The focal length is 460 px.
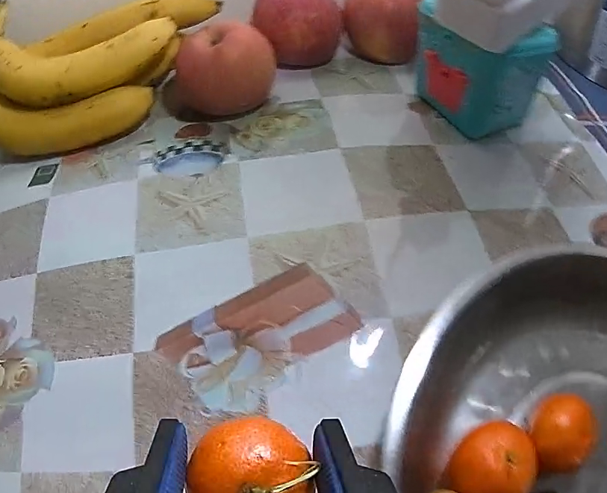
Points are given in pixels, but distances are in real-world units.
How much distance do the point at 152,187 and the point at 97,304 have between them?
0.282ft

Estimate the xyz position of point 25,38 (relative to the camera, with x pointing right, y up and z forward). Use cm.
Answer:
(-25.0, 21.0, 34.5)

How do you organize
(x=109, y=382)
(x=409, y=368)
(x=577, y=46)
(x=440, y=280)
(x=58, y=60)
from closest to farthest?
1. (x=409, y=368)
2. (x=109, y=382)
3. (x=440, y=280)
4. (x=58, y=60)
5. (x=577, y=46)

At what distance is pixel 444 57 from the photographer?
279 mm

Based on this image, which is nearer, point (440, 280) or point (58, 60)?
point (440, 280)

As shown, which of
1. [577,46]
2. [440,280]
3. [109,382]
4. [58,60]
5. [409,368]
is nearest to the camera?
[409,368]

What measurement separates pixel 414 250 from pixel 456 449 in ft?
0.370

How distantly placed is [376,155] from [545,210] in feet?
0.381

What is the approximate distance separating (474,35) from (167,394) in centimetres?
25.5

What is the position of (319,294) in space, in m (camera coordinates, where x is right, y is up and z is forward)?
(0.008, -0.025, 0.234)

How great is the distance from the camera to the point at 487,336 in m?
0.209

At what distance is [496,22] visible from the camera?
21.4 centimetres

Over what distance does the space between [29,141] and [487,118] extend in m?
0.327

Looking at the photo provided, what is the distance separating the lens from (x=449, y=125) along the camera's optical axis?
0.314 m

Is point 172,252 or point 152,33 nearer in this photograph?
point 172,252

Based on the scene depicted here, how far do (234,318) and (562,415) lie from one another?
0.540ft

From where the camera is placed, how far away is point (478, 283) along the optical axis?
20.1cm

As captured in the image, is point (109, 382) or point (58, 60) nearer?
point (109, 382)

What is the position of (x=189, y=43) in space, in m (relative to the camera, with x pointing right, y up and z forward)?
(-0.074, 0.143, 0.289)

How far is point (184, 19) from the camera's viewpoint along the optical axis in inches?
12.33

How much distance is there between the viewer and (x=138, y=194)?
277 millimetres

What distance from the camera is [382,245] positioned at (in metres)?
0.251

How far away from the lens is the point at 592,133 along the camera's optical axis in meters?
0.318
